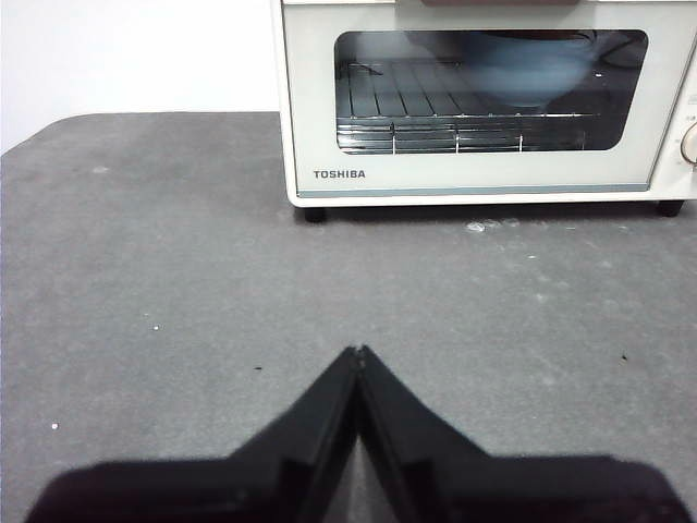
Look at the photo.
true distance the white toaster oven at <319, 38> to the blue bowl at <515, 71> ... 0.143 metres
